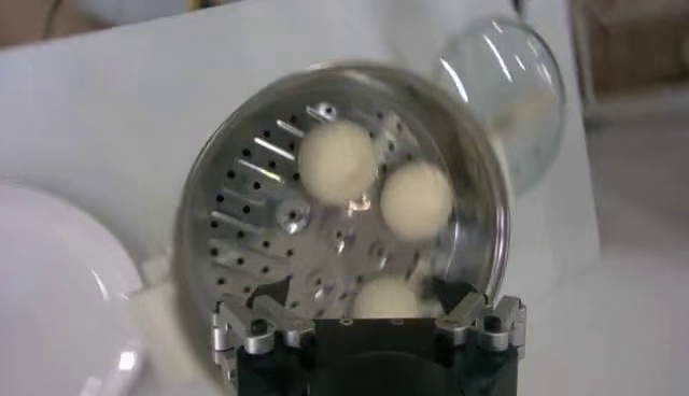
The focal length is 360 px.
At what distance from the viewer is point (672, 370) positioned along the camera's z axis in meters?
0.46

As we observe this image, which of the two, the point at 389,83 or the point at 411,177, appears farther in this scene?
the point at 411,177

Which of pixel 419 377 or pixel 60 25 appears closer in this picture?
pixel 419 377

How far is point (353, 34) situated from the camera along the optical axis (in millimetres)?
492

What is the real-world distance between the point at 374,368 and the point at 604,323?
606 mm

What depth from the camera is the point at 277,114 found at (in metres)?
0.32

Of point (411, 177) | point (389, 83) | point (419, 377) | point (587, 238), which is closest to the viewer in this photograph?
point (419, 377)

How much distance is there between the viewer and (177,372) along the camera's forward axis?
0.884ft

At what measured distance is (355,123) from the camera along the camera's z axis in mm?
347

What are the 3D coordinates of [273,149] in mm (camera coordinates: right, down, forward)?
(-67, -51, 323)

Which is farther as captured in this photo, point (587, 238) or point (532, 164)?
point (587, 238)

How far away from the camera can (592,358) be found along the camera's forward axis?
510 mm

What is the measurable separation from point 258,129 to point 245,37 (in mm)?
196

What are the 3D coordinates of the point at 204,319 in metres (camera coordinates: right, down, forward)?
(-0.125, 0.100, 0.308)

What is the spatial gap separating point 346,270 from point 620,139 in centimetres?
141.3

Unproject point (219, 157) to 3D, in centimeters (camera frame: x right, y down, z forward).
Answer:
(-11.0, -4.1, 30.5)

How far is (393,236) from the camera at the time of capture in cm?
38.0

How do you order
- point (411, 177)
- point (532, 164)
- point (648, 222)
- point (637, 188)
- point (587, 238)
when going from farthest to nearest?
point (637, 188) > point (648, 222) > point (587, 238) > point (532, 164) > point (411, 177)

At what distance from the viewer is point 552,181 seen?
0.65 metres

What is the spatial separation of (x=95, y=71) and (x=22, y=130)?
0.10 m

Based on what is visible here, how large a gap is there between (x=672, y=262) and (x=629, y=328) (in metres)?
0.22

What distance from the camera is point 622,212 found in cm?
85.7

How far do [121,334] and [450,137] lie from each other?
432mm
